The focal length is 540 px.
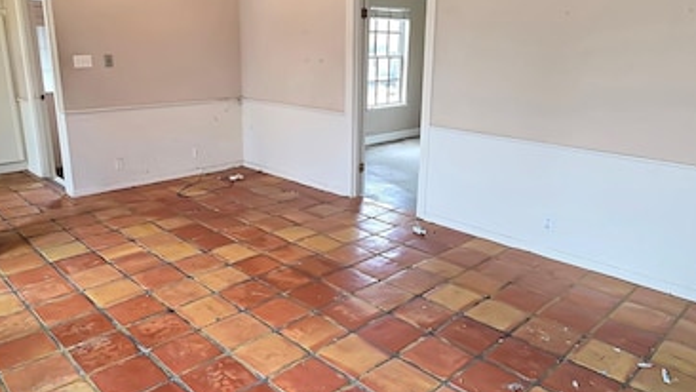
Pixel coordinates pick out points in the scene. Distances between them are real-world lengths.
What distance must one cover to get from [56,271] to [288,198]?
2239 mm

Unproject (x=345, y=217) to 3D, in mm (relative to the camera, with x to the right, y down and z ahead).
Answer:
(-34, 190, 4744)

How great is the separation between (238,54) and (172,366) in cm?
427

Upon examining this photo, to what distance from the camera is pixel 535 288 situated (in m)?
3.50

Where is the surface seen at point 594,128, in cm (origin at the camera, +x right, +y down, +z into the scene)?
(162, -45, 359)

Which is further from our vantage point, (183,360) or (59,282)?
(59,282)

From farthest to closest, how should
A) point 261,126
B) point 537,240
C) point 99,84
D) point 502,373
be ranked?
point 261,126 > point 99,84 > point 537,240 > point 502,373

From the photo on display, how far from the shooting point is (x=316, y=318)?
3.05 metres

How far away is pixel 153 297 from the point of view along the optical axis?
322cm

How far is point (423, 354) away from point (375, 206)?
2.44 metres

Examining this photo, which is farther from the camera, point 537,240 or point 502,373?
point 537,240

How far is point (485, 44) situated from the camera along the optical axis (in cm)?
398

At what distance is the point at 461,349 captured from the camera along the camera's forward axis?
281cm

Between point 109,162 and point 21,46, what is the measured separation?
1540mm

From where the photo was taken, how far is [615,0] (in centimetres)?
333

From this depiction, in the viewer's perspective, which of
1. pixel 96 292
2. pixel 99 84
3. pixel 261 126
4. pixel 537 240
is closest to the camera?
pixel 96 292

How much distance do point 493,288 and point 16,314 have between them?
2.86 meters

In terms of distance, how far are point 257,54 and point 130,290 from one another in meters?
3.40

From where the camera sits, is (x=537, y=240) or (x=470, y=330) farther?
(x=537, y=240)

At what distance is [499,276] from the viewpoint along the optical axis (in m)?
3.65

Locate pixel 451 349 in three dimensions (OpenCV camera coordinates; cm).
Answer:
(53, 79, 280)

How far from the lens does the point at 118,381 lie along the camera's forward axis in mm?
2455

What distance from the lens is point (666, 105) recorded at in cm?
328
